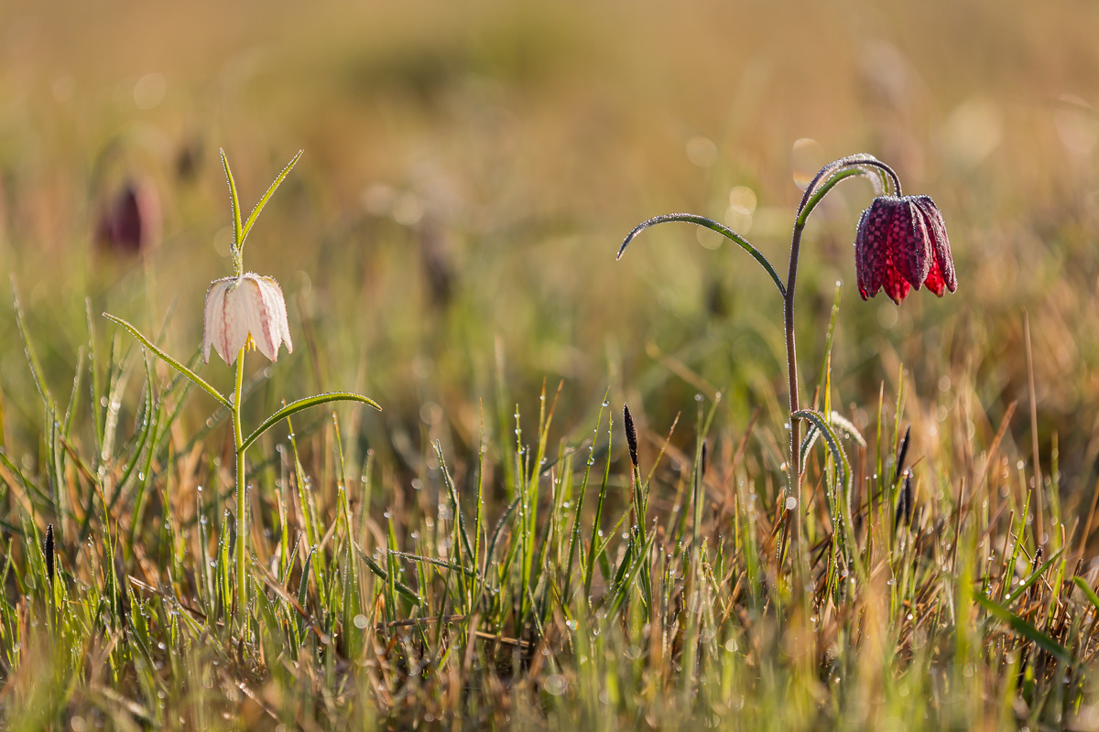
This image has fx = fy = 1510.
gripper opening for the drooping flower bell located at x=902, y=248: 3.3 cm.
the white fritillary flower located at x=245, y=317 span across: 3.0 cm.
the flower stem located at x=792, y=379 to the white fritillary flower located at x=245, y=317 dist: 19.3 cm.
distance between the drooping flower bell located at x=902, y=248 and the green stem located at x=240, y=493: 24.3 cm.
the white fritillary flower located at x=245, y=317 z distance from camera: 50.1 cm.
